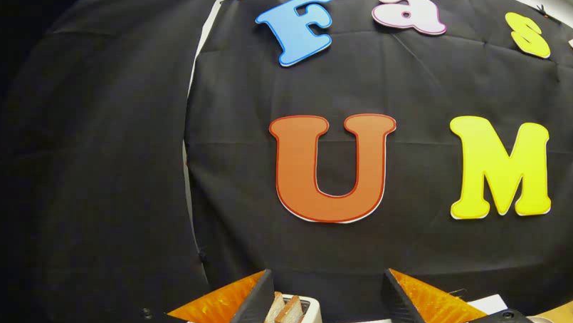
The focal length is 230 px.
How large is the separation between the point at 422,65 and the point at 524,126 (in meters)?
0.351

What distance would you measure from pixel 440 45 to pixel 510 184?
0.476 meters

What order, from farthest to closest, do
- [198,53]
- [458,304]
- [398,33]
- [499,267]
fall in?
[198,53] → [398,33] → [499,267] → [458,304]

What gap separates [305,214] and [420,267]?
334 millimetres

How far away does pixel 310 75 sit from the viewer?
1.879 ft

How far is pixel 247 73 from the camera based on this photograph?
24.55 inches

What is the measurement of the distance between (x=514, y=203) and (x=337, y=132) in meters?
0.524

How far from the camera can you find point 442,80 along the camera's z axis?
45.6 centimetres

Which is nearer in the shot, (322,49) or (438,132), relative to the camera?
(438,132)

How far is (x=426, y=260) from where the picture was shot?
0.427 metres

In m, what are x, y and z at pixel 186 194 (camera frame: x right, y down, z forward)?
(-0.308, 0.101, 0.634)

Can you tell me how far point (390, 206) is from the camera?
0.483 metres

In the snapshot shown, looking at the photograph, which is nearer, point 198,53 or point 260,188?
point 260,188

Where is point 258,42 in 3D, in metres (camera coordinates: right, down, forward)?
(-0.109, -0.425, 0.625)

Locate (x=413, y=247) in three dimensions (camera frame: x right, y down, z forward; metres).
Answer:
(0.299, 0.233, 0.447)

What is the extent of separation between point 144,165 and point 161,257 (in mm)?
275

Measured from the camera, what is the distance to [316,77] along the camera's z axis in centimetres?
56.8

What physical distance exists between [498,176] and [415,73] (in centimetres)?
37.8

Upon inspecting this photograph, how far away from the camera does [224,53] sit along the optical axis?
25.42 inches

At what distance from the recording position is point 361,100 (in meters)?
0.529

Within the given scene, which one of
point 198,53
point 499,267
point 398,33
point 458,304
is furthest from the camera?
point 198,53

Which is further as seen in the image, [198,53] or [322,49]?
[198,53]

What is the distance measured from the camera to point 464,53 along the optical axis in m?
0.422
